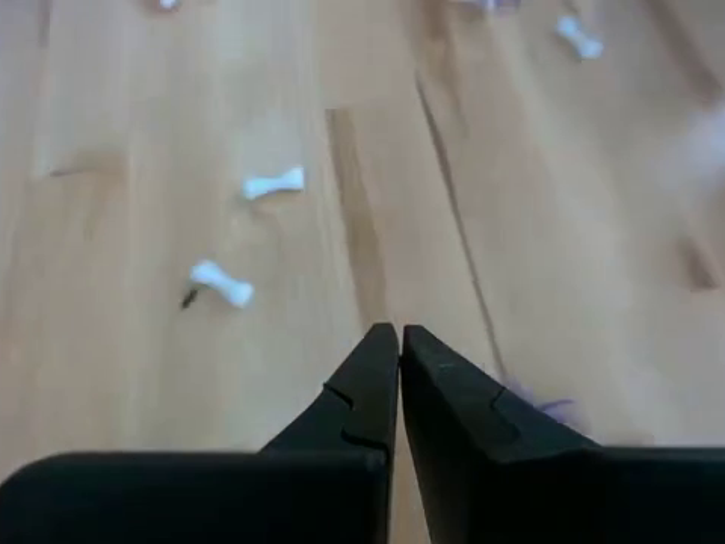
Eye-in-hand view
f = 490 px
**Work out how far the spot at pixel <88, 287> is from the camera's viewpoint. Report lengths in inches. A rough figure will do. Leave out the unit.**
7

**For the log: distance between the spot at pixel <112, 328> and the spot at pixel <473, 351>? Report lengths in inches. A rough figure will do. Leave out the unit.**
5

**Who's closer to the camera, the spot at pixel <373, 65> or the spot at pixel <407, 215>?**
spot at pixel <407, 215>

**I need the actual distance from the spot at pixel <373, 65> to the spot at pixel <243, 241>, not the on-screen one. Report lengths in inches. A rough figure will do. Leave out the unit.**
4

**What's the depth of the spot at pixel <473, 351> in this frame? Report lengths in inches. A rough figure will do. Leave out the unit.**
7

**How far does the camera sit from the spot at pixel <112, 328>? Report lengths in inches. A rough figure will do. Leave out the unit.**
7

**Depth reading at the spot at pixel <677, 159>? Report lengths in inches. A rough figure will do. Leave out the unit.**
8

